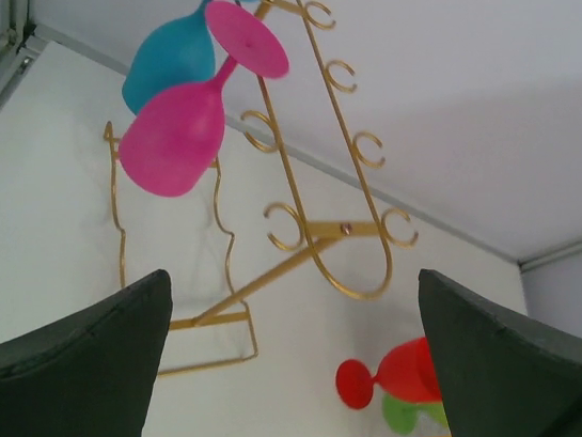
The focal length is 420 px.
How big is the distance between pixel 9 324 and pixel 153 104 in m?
0.300

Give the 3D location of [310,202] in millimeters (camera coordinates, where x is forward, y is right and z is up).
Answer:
(768, 36, 29)

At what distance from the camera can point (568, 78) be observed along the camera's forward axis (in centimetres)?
61.7

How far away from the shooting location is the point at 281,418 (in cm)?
56.1

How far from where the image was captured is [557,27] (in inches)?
21.86

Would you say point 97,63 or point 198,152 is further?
point 97,63

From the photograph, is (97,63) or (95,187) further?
(97,63)

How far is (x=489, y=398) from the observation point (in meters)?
0.093

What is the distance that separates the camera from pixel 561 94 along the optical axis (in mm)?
643

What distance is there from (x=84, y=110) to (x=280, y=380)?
19.04 inches

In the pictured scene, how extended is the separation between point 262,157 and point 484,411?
0.684 meters

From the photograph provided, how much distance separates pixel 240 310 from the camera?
0.602 meters

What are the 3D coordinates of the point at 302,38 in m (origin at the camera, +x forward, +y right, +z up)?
(0.615, 0.018, 0.264)

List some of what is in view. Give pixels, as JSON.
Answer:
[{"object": "blue wine glass", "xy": [169, 61]}, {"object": "wine glass rack", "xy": [346, 228]}, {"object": "pink wine glass", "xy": [174, 141]}]

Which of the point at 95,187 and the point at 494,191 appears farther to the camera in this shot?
the point at 494,191

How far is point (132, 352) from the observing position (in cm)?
11.3

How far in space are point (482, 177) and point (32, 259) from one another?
2.556 ft

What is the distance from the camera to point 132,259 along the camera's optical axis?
0.555 metres
